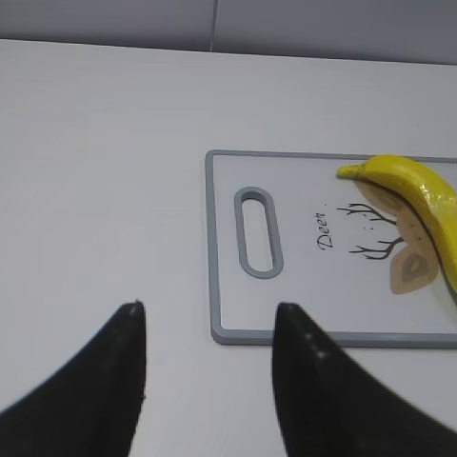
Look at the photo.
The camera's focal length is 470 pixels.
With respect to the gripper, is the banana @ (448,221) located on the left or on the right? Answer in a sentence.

From the hand's current position, the banana @ (448,221) is to the right.

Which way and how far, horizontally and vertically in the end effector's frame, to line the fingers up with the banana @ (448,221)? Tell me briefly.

It's 8.8 inches to the right and 3.3 inches down.

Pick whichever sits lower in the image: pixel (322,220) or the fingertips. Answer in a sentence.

The fingertips are lower in the image.

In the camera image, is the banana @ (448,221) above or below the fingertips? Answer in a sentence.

The banana @ (448,221) appears above the fingertips in the camera image.

